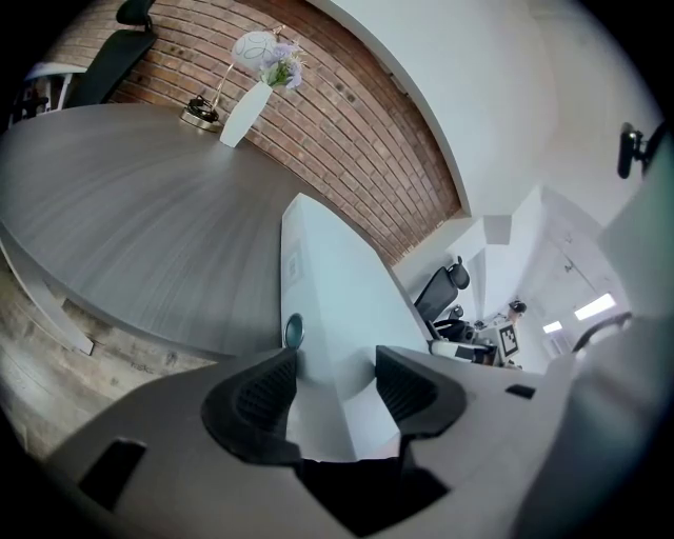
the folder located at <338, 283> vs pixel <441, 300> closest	the folder located at <338, 283>
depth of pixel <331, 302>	112 millimetres
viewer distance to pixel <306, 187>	673 millimetres
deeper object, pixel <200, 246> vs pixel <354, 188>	pixel <354, 188>
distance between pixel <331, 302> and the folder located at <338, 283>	22 millimetres
